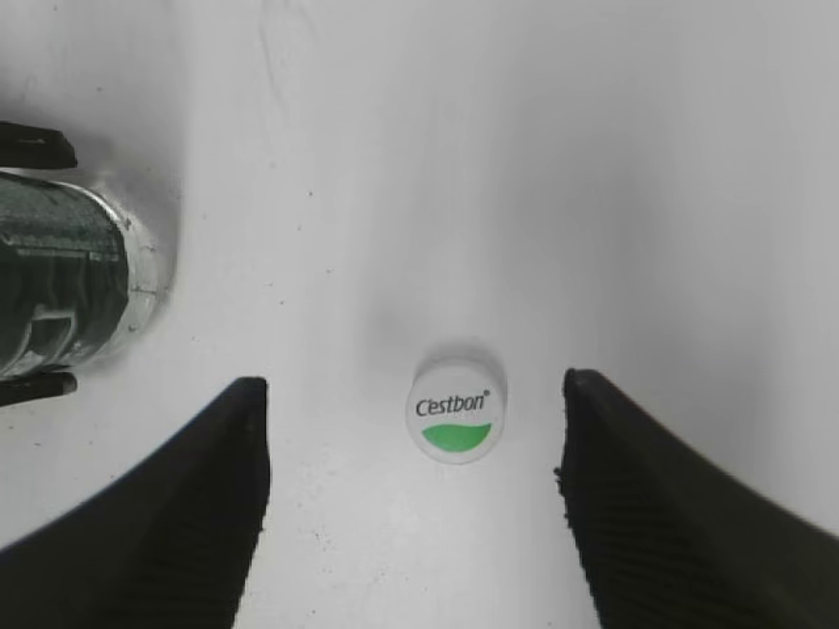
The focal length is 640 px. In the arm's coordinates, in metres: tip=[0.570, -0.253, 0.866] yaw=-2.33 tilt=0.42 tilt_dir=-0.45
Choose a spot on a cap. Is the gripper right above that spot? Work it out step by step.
Cap: pixel (455, 423)
Where the gripper would land: (446, 364)
Gap right in the image ≈ 0.004 m
Gap up in the image ≈ -0.017 m
Image right, in the arm's axes = (cos(yaw), sin(yaw)) = (cos(-2.33), sin(-2.33)) = (-0.688, -0.725)
Image up, in the arm's axes = (-sin(yaw), cos(yaw)) = (0.725, -0.688)
Move = gap right * image right + gap up * image up = 0.004 * (-0.688, -0.725) + (-0.017) * (0.725, -0.688) = (-0.015, 0.009) m
New position = tip + move = (0.570, -0.253) + (-0.015, 0.009) = (0.555, -0.244) m
Length of the move = sqrt((-0.015)^2 + 0.009^2) = 0.017 m
Lined up (within 0.02 m)? 0.017 < 0.02, so yes
